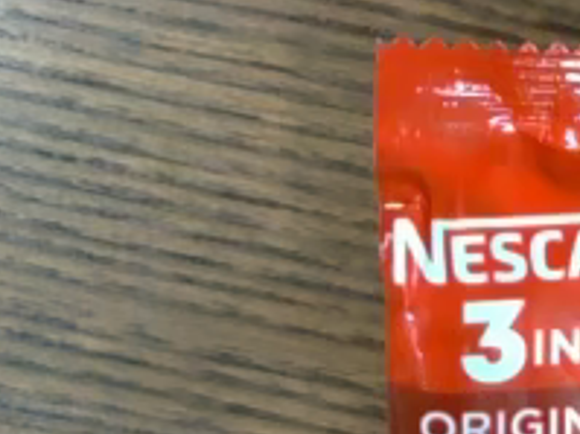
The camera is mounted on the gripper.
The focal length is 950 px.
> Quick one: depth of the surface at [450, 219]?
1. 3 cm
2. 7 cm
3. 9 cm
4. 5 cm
3. 9 cm
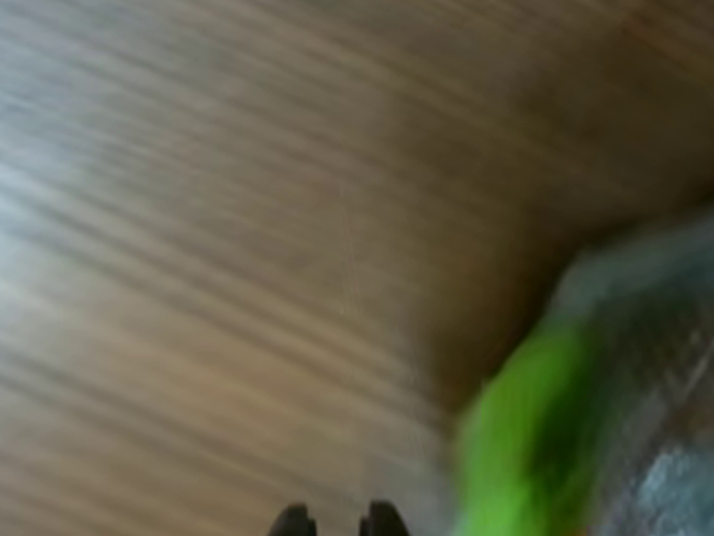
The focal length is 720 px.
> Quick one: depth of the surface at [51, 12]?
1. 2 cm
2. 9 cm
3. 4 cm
2. 9 cm
